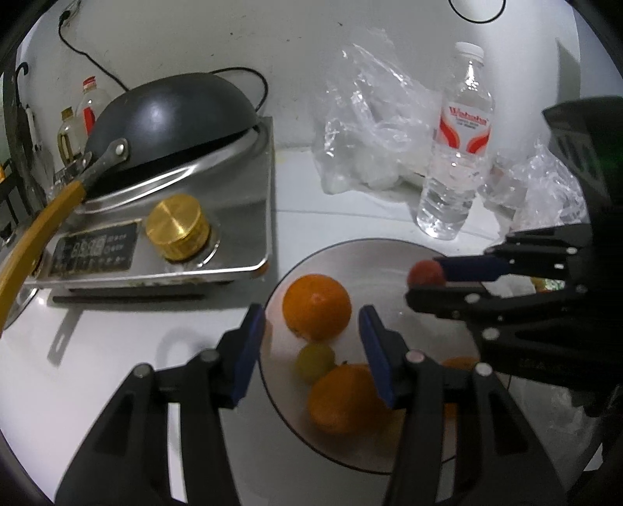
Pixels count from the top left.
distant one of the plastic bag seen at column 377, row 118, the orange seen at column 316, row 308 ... the plastic bag
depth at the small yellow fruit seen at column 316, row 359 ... 13cm
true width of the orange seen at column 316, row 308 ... 4cm
